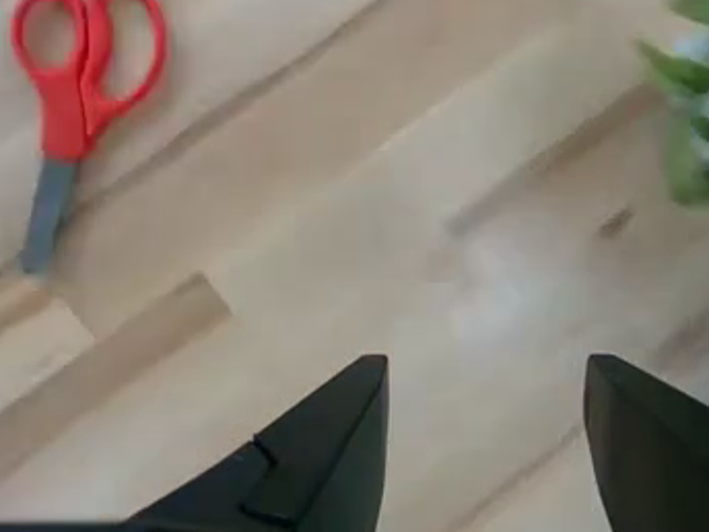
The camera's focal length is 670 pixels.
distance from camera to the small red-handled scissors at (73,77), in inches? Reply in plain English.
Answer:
Looking through the camera, the small red-handled scissors at (73,77) is about 11.0 in away.
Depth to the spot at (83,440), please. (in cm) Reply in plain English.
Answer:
Seen from the camera, the spot at (83,440) lies at a depth of 30.0 cm.
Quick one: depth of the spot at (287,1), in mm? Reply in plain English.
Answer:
Looking through the camera, the spot at (287,1) is about 284 mm away.
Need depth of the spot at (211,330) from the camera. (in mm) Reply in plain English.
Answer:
The camera is separated from the spot at (211,330) by 297 mm.
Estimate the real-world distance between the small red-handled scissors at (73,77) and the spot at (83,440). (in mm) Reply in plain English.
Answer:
The real-world distance between the small red-handled scissors at (73,77) and the spot at (83,440) is approximately 151 mm.
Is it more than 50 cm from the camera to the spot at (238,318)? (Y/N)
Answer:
N
